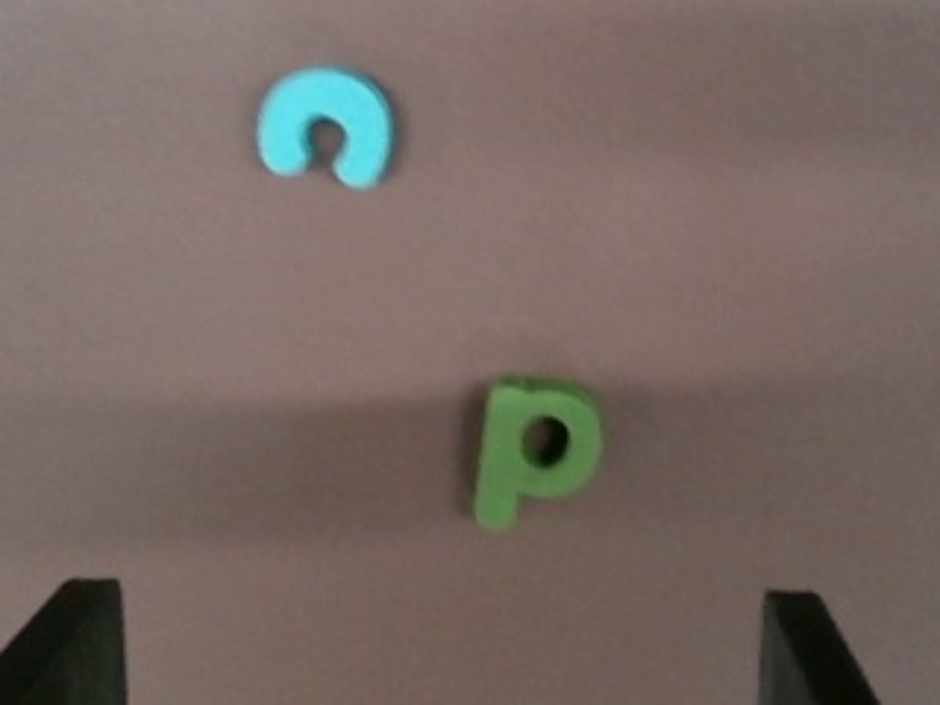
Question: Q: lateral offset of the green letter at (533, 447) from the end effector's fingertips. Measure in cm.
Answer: Right 1.4 centimeters

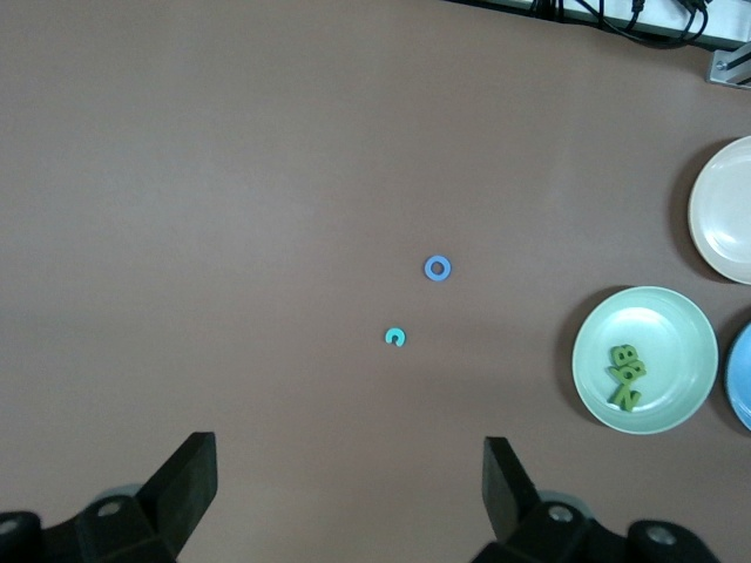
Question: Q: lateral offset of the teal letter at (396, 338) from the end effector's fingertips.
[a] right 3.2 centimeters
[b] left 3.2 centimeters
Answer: [a] right 3.2 centimeters

